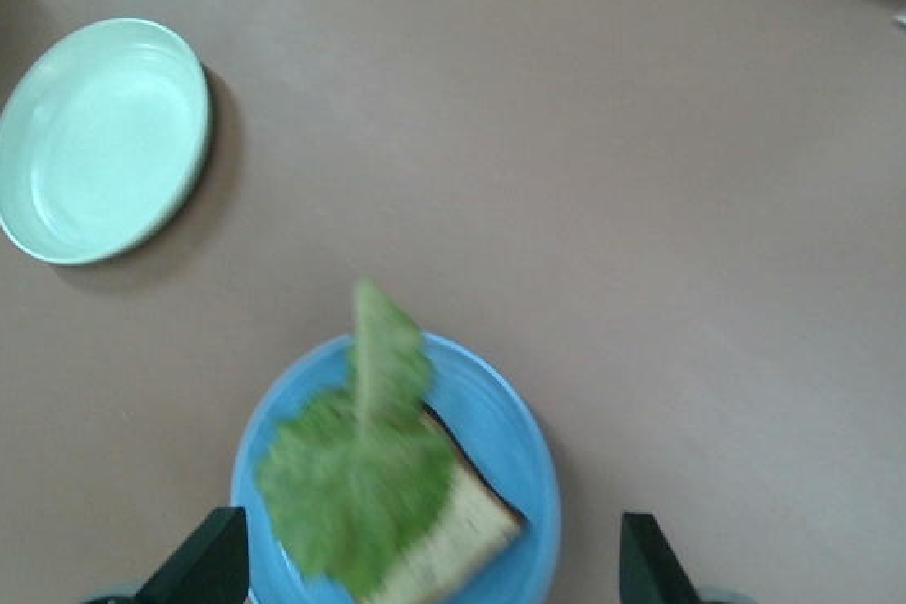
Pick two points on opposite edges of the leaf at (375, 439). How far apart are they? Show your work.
Real size ≈ 14.2 cm
Opposite edges: (301, 571), (423, 356)
Size in the image = sqrt((423 - 301)^2 + (571 - 356)^2) = 247 px
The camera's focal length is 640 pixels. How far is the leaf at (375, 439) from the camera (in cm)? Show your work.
Distance from the camera = focal length * real size / size in the image = 640 * 14.2 / 247 = 36.8 cm
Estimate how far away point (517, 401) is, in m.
0.350
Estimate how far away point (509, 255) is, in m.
0.397
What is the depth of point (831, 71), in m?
0.370
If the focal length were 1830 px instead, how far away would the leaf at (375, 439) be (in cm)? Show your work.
Distance from the camera = focal length * real size / size in the image = 1830 * 14.2 / 247 = 105.2 cm
